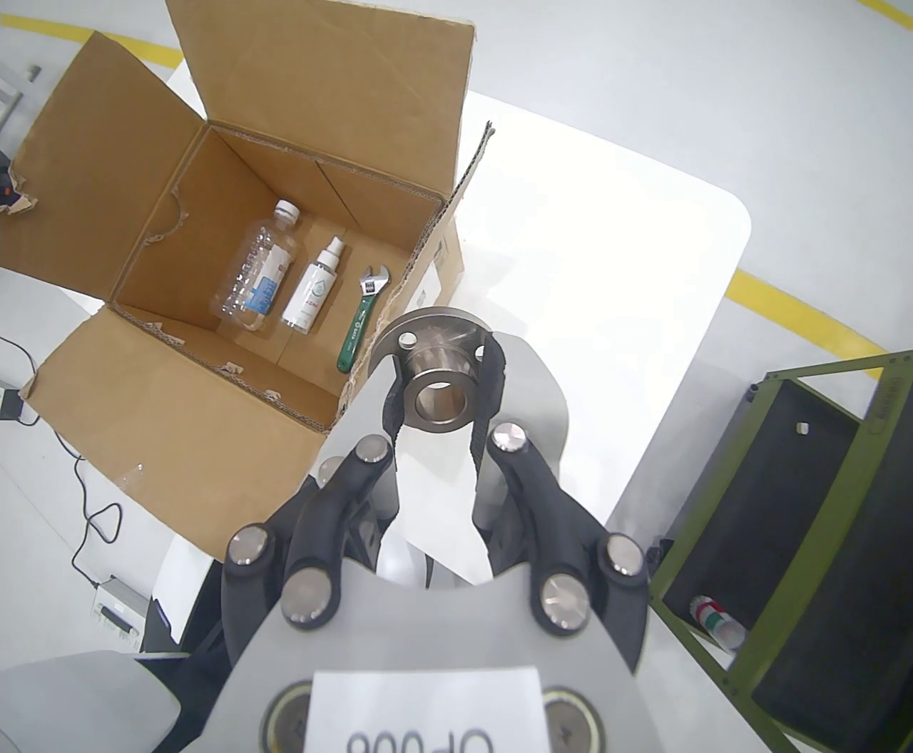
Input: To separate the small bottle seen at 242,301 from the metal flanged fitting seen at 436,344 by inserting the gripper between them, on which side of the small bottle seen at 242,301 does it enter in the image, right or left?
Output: right
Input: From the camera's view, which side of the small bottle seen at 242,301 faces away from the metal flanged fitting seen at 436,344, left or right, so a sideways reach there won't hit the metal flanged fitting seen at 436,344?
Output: left
